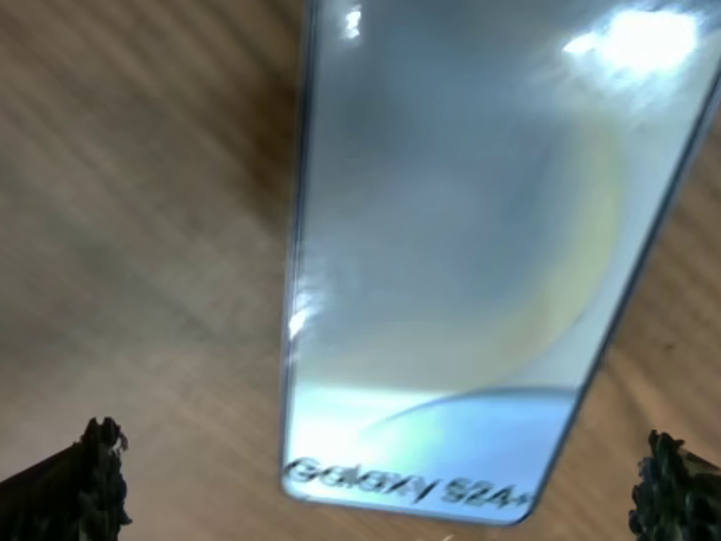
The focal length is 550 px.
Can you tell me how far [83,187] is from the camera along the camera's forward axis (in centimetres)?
12.6

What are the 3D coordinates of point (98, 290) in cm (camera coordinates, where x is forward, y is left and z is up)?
(14.0, 6.6, -0.5)

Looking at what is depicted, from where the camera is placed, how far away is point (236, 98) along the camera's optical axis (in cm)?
11.4

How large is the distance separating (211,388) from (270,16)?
0.098m

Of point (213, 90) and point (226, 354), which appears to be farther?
point (226, 354)

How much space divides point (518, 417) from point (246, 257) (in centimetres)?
8.0

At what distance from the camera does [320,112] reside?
0.107 meters

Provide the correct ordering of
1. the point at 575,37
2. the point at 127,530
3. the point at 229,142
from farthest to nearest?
the point at 127,530, the point at 229,142, the point at 575,37

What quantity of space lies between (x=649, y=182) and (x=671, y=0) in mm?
33

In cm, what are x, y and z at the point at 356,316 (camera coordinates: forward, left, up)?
(12.8, 0.1, -1.1)

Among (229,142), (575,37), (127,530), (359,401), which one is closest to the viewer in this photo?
(575,37)

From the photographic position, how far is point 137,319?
0.144m

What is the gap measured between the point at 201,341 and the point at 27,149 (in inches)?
2.34

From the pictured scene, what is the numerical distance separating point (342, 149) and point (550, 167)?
0.041 m

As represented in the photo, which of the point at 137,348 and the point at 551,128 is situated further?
the point at 137,348

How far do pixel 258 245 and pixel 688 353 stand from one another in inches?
4.43

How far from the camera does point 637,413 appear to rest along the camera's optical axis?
0.148 m

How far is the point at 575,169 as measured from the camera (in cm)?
10.6

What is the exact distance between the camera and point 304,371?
0.137 meters

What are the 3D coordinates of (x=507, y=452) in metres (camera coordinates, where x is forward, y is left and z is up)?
(0.146, -0.040, -0.049)

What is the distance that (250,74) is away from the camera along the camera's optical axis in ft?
0.365

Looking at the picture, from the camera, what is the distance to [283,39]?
0.353ft

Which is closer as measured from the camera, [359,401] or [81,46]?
[81,46]
